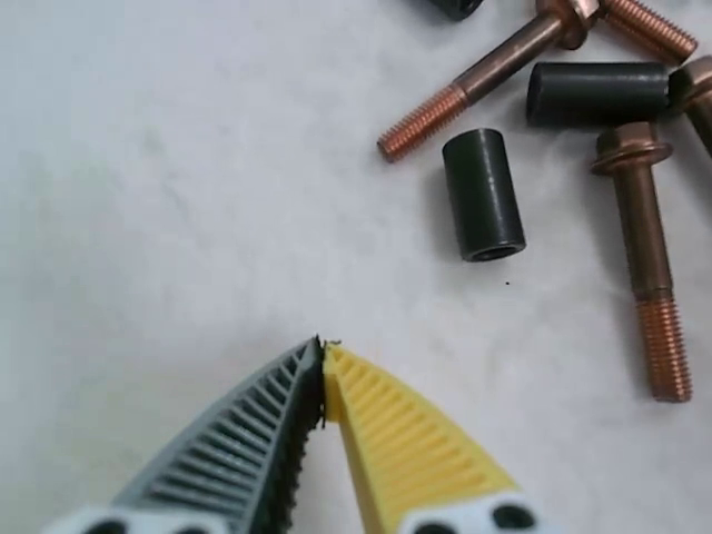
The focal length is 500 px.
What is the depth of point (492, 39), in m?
0.170
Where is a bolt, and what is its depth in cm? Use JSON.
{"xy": [645, 268], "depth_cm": 13.7}
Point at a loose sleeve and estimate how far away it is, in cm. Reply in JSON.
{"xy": [484, 195], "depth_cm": 14.0}
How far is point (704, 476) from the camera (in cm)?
12.9
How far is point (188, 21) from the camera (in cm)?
19.2
